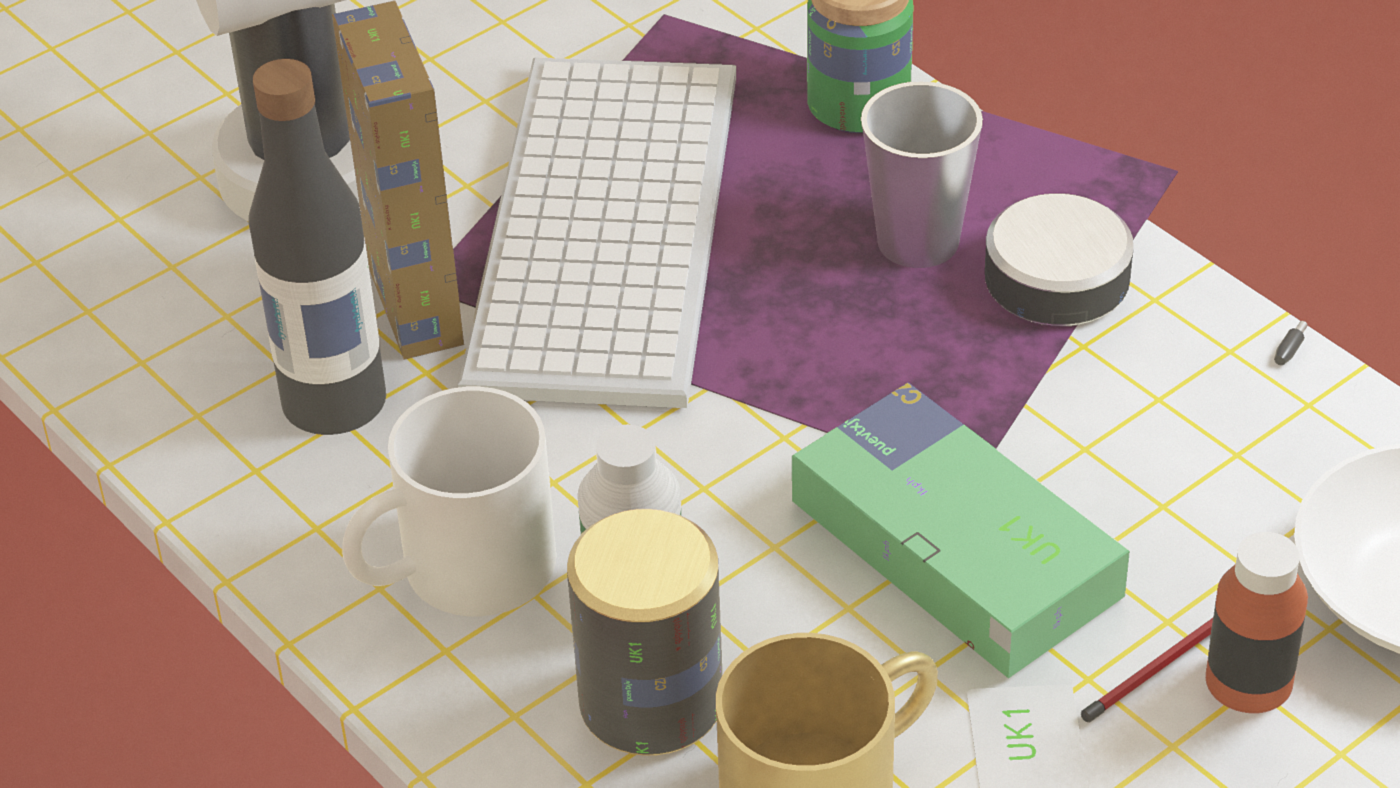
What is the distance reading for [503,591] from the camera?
1548mm

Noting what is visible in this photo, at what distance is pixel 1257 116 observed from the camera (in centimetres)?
322.0

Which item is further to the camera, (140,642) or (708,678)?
(140,642)

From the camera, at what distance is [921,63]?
3.305 meters

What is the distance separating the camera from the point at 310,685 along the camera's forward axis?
152.8 cm

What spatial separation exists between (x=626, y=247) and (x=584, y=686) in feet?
1.161

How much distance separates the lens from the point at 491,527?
1.513 meters

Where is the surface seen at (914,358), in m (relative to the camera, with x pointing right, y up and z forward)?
(0.123, 0.020, 1.688)

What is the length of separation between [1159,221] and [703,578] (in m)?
1.765

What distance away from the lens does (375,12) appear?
1627mm

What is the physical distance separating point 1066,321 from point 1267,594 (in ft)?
0.972

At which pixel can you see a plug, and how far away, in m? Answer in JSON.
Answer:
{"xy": [1290, 344], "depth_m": 1.674}

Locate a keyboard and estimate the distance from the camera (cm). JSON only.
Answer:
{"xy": [603, 234], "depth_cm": 174.8}

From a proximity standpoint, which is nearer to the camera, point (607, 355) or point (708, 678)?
point (708, 678)

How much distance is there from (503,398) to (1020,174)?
415mm

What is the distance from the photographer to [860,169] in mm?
1810

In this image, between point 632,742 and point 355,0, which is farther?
point 355,0

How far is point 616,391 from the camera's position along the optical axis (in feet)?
5.439

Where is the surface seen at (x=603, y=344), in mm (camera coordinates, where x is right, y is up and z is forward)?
(-55, 28, 1679)
